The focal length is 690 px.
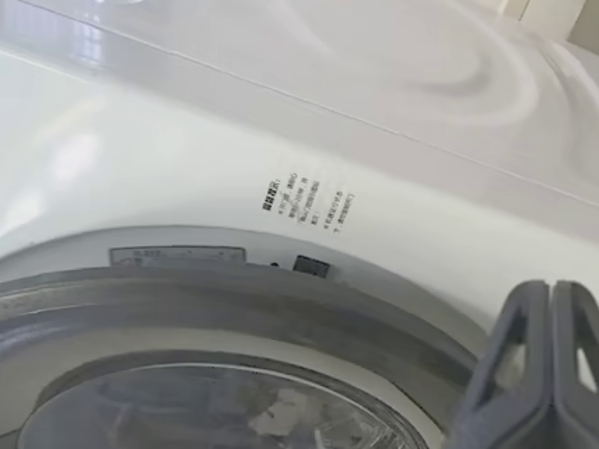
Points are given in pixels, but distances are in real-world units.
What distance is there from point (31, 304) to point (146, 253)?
0.193 feet

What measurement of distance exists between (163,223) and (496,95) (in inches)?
9.81

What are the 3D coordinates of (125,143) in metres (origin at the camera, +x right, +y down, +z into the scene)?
(-0.086, -0.043, 0.402)

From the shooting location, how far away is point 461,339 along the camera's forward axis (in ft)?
1.344

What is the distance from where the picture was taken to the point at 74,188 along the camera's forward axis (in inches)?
16.67

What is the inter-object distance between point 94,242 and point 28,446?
0.180 metres

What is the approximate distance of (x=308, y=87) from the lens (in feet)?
1.415

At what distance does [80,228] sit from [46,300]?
0.045 m

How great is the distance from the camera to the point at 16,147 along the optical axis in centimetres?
41.5

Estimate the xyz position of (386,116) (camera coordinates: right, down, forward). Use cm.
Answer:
(5.3, -6.7, 42.9)

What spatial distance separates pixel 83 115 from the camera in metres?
0.396

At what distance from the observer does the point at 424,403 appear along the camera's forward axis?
1.342ft

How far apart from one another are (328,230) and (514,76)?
0.244m

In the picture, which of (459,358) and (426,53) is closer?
(459,358)

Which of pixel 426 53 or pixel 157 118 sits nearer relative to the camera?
pixel 157 118

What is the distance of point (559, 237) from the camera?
384mm

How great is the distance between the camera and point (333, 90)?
1.436 ft

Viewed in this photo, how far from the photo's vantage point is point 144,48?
414 millimetres

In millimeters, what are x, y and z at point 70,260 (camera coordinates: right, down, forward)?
(-120, 19, 439)

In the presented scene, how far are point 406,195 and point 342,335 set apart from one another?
3.31 inches
